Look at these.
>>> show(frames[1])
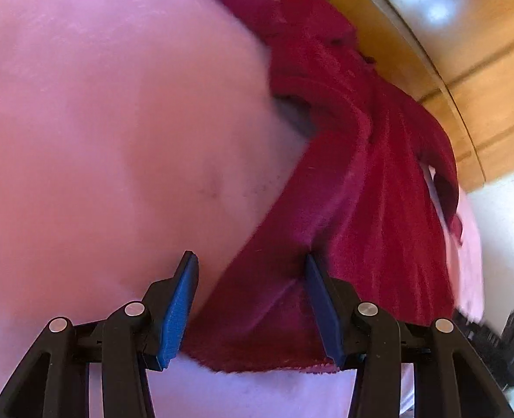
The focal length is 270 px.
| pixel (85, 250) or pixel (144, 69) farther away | Pixel (144, 69). |
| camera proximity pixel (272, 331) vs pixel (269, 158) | Pixel (272, 331). |
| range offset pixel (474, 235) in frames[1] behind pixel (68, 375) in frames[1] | 715 millimetres. |
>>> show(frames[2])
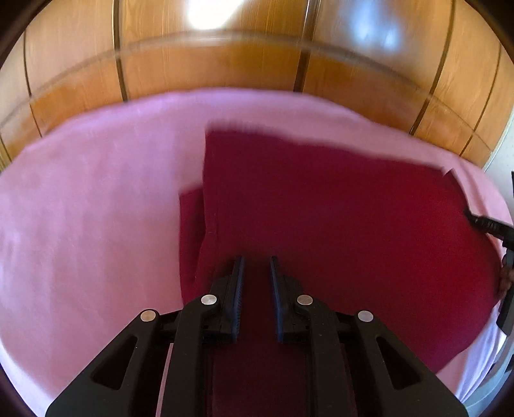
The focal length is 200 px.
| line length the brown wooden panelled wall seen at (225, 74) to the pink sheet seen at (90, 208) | 333 millimetres. |
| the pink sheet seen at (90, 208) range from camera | 146 millimetres. |
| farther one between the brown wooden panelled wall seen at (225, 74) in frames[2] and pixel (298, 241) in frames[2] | The brown wooden panelled wall seen at (225, 74) in frames[2]. |
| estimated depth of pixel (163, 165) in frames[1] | 141 millimetres. |
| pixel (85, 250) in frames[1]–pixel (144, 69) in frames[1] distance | 119 millimetres. |
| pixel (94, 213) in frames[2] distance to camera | 144 millimetres. |
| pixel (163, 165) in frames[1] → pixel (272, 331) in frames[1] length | 107 millimetres. |
